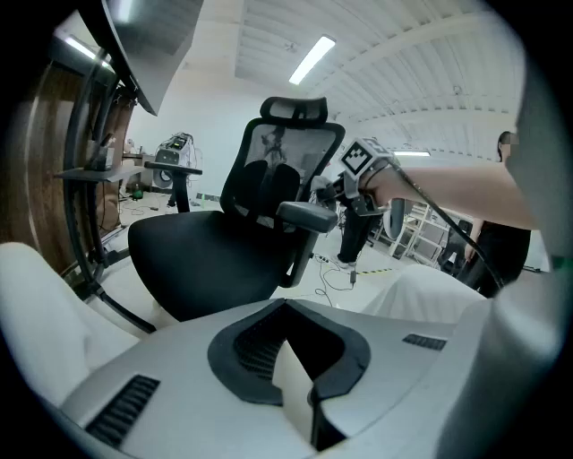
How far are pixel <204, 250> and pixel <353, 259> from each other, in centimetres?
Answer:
192.1 centimeters.
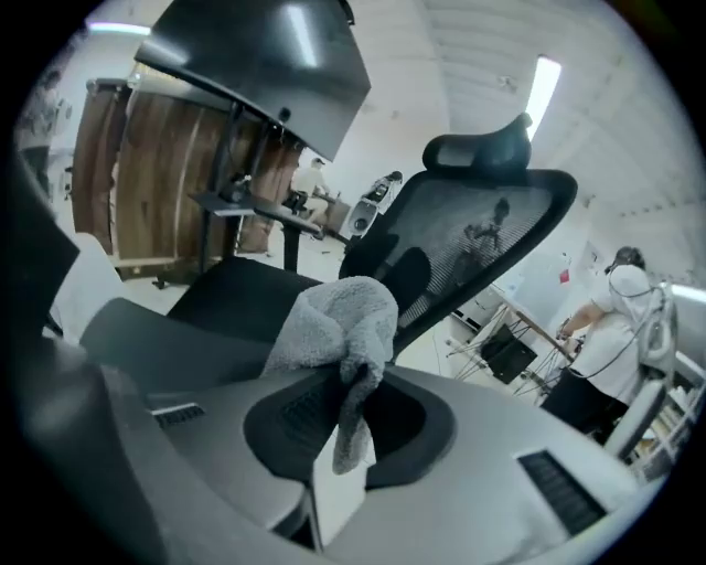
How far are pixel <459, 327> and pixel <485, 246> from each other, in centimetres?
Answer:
252.6 centimeters.
